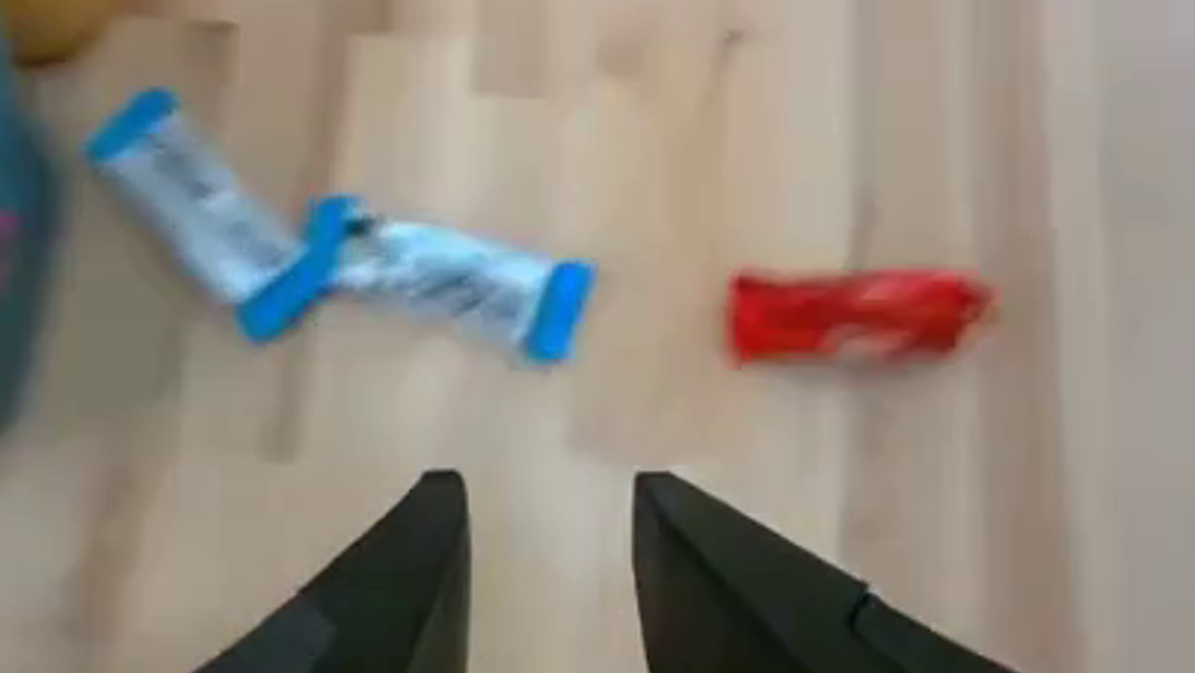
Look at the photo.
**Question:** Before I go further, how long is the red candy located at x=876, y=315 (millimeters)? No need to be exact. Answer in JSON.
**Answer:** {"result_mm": 80}

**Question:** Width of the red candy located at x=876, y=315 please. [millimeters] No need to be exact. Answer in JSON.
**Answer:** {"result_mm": 27}

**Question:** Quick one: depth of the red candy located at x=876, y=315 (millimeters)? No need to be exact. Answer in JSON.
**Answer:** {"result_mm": 302}

